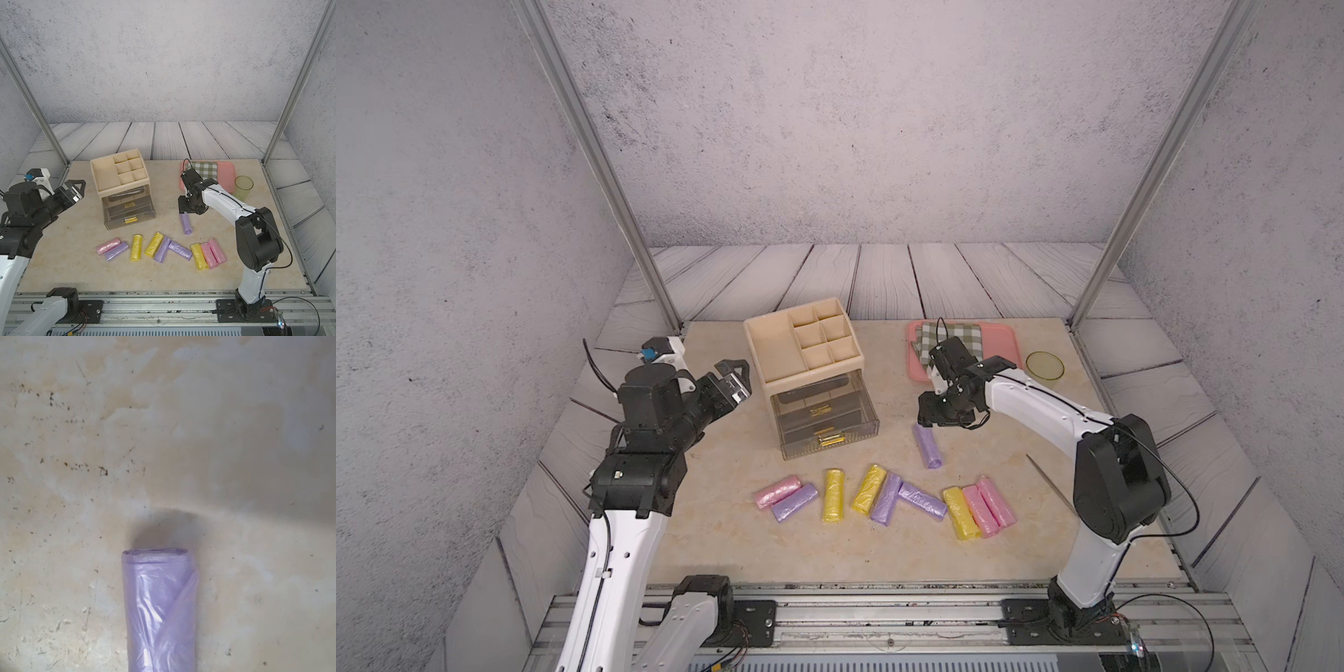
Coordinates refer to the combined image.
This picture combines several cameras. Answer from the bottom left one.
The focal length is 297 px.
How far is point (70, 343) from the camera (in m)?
0.16
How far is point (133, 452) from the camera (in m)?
0.17
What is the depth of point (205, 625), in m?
0.17
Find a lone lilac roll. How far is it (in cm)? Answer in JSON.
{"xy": [160, 654], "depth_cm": 14.4}
